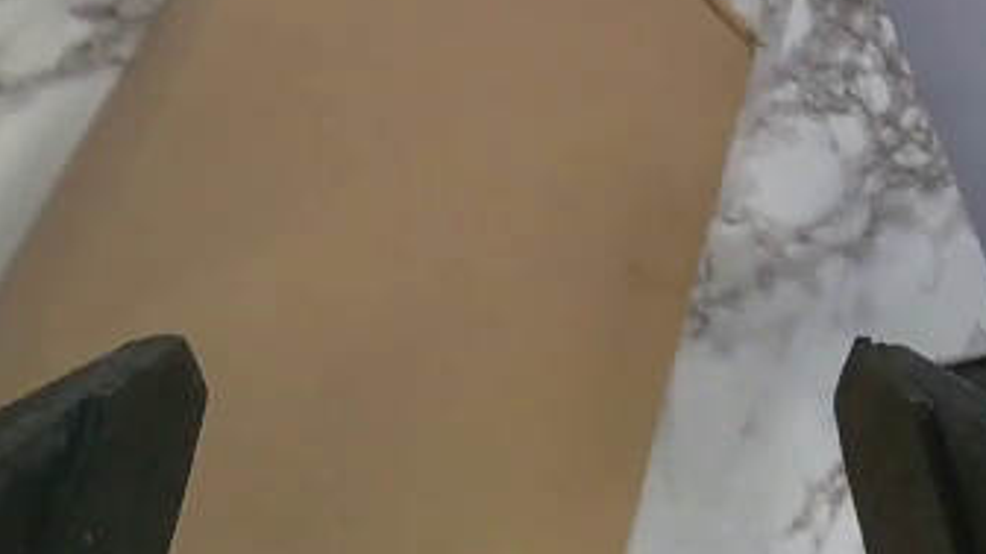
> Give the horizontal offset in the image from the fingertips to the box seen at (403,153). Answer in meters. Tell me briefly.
For the box seen at (403,153): 0.037 m to the left.
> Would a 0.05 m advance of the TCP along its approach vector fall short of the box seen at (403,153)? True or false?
True
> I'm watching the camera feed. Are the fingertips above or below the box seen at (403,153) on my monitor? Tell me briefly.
In the image, the fingertips are below the box seen at (403,153).
